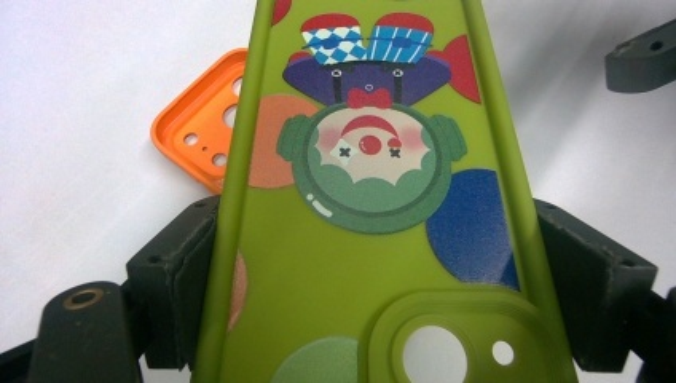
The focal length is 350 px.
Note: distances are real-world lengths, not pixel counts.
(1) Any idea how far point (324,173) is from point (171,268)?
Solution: Just about 3.8 cm.
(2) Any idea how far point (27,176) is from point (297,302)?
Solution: Just about 19.1 cm.
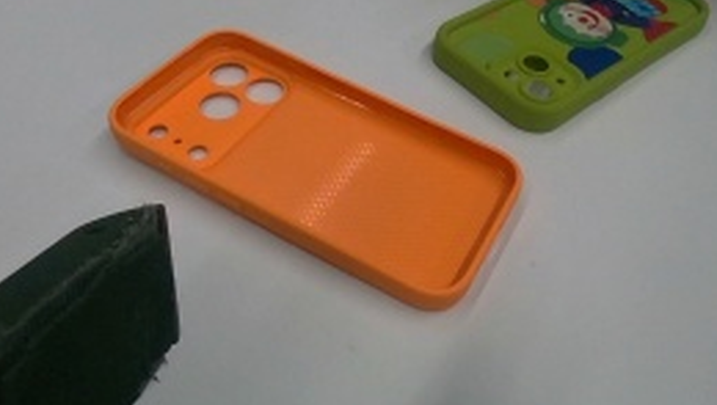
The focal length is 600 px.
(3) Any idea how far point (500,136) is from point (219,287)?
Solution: Just about 13.3 cm.
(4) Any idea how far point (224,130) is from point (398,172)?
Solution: Just about 7.4 cm.
